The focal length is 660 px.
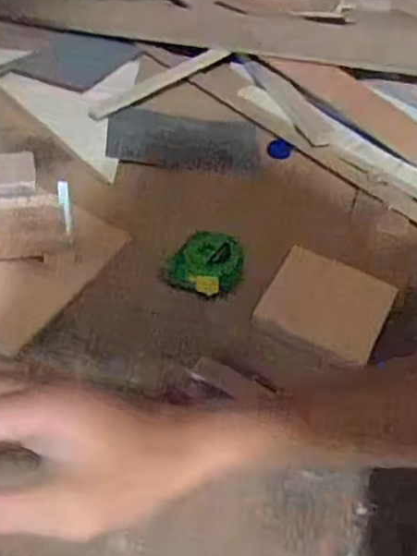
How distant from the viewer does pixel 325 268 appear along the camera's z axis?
70.3 centimetres

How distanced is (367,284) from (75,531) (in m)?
0.476

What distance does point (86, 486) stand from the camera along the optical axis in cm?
29.6

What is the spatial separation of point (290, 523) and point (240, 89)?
58.9 centimetres

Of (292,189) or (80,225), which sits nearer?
(80,225)

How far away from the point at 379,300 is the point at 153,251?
24.3cm

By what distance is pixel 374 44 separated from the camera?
902mm

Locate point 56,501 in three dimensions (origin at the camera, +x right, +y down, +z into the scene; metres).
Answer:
(-0.065, 0.095, 0.292)

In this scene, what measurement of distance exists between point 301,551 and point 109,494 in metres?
0.283

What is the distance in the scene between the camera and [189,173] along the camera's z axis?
831 mm

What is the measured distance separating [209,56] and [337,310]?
1.436 ft

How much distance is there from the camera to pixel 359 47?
0.892 metres

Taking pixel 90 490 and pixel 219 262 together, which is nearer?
pixel 90 490

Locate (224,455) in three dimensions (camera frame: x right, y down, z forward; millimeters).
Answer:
(7, 85, 325)

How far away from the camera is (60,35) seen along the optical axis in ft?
3.263

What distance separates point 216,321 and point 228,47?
17.50 inches

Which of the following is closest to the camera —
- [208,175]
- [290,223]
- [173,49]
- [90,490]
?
[90,490]

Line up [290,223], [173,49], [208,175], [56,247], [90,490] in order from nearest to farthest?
[90,490]
[56,247]
[290,223]
[208,175]
[173,49]

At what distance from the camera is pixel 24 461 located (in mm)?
292

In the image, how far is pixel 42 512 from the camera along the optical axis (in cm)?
29.0

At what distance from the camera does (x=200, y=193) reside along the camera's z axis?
2.700 feet

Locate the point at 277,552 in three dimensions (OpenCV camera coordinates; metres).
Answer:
(0.053, 0.211, 0.526)

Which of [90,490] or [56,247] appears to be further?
[56,247]
